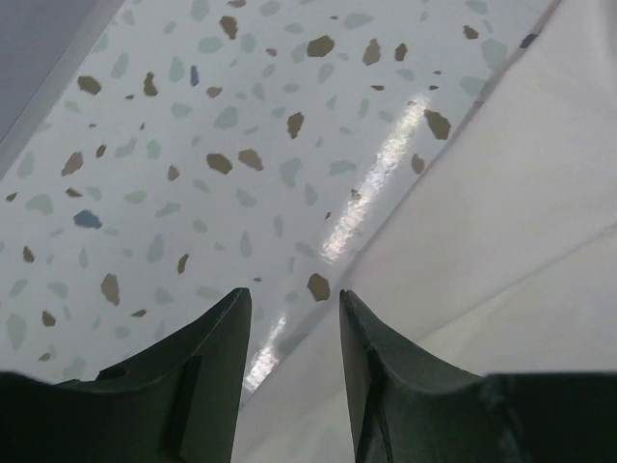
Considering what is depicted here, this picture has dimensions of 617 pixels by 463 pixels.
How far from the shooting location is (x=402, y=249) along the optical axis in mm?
254

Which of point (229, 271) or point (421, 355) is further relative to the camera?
point (229, 271)

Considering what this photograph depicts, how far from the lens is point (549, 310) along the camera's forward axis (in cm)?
24.4

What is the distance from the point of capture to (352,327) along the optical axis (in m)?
0.106

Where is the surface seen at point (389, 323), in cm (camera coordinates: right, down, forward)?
(5.0, 5.9, 24.9)

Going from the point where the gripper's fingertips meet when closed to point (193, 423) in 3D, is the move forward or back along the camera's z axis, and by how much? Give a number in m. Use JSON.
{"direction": "back", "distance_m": 0.072}

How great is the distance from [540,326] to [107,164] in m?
0.320

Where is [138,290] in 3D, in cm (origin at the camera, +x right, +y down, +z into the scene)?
(-12.3, 3.9, 26.0)

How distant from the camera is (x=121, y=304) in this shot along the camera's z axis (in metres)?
0.259

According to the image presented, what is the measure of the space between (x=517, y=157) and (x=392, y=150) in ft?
0.280

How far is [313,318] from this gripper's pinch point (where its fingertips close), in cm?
10.9

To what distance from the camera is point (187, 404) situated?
72mm

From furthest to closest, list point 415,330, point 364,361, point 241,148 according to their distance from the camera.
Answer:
1. point 241,148
2. point 415,330
3. point 364,361

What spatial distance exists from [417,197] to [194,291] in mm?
167

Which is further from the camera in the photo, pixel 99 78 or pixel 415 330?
pixel 99 78

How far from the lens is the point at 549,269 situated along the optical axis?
0.811 feet

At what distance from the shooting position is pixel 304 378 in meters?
0.247

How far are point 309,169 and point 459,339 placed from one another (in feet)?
0.498

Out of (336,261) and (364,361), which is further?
(336,261)

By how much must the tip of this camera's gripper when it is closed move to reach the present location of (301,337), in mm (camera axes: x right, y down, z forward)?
(-1, 44, 102)

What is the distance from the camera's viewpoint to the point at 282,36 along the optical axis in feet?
0.908

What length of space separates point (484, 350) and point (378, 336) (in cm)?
18.2

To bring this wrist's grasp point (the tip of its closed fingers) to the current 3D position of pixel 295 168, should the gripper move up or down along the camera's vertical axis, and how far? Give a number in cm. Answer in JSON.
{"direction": "up", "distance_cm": 7.1}

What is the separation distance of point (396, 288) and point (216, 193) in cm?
14.1

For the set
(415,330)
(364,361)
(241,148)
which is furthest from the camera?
(241,148)

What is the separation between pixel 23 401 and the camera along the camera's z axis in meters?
0.036

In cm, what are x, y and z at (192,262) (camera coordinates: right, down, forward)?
(-8.5, 2.0, 26.0)
